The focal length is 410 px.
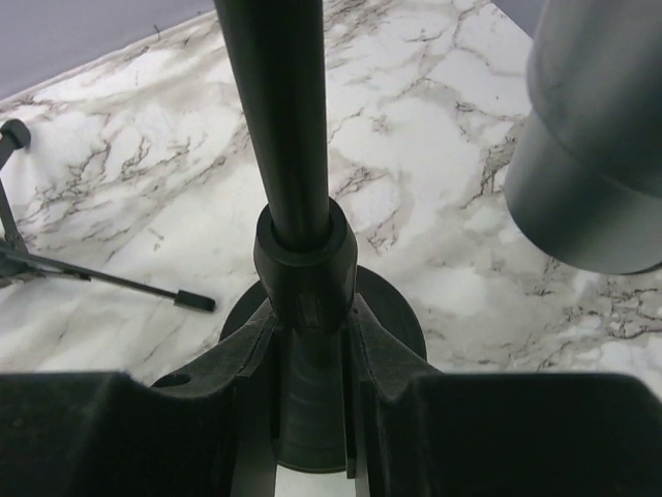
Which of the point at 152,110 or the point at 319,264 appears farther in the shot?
the point at 152,110

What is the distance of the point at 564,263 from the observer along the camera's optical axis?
240mm

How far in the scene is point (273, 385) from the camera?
10.5cm

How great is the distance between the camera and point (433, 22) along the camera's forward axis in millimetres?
316

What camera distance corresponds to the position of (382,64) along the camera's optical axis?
0.986 ft

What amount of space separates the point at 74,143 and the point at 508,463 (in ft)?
1.080

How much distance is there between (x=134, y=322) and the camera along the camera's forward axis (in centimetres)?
23.2

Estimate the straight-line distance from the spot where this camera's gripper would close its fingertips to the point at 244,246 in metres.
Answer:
0.113

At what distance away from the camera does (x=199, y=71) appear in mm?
302

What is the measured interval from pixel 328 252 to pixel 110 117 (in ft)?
0.902

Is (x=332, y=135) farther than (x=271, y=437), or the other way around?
(x=332, y=135)

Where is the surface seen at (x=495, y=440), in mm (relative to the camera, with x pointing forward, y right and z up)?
(30, 12, -14)

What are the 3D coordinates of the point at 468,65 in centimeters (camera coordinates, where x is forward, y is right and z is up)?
(29.9, 10.0, 13.7)

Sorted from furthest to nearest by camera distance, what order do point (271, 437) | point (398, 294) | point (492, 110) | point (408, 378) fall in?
point (492, 110), point (398, 294), point (271, 437), point (408, 378)

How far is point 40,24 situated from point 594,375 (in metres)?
0.375

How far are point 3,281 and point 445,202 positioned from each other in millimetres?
267

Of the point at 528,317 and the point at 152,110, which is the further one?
the point at 152,110

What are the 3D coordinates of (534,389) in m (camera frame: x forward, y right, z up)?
(0.033, 0.016, -0.011)

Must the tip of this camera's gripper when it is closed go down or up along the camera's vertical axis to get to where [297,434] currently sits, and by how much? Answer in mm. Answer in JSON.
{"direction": "down", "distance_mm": 69}

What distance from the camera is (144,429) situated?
0.043m

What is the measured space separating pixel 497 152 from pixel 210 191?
191 mm

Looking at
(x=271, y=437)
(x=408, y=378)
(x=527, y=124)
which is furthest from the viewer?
(x=527, y=124)

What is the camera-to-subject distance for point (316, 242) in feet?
0.274

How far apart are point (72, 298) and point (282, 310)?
0.636 feet

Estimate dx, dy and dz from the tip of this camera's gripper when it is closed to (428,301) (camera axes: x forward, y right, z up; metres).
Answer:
(0.084, 0.061, -0.010)

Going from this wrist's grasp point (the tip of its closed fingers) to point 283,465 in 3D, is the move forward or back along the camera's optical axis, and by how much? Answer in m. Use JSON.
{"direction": "forward", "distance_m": 0.047}

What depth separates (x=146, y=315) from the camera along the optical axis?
0.234 metres
